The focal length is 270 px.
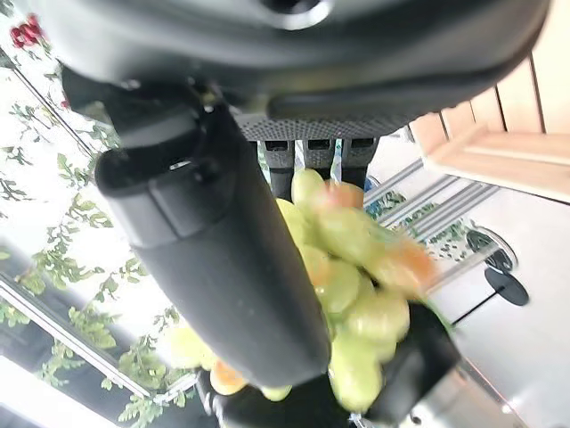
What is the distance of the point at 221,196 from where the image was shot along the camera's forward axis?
0.054m

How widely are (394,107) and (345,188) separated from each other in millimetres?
87

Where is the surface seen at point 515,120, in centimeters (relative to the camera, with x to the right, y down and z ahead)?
(36.9, -16.1, 42.2)

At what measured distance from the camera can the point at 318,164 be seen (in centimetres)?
14.7

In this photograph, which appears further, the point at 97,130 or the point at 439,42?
the point at 97,130

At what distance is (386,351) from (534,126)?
46.9cm

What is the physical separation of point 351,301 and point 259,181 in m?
0.080

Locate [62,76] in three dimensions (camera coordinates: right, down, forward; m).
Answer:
(-0.041, -0.027, 0.049)

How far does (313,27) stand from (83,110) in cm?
4.5

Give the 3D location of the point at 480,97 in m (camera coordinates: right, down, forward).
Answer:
(0.336, -0.211, 0.453)

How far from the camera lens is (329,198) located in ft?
0.451

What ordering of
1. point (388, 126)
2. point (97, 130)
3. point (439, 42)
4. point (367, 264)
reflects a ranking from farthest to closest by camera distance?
1. point (97, 130)
2. point (367, 264)
3. point (388, 126)
4. point (439, 42)

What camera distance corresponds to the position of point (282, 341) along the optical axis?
74 millimetres

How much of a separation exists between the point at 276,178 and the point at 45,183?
0.977 metres

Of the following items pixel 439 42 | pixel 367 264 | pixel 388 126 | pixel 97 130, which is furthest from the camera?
pixel 97 130

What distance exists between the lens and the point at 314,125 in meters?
0.082

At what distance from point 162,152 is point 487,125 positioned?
595 millimetres

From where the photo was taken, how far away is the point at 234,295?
63 millimetres

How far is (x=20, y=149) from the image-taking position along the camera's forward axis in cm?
76.1

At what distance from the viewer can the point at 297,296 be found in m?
0.074

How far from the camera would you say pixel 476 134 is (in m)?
0.481

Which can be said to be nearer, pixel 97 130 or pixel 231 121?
pixel 231 121

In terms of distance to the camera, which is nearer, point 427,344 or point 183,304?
point 183,304
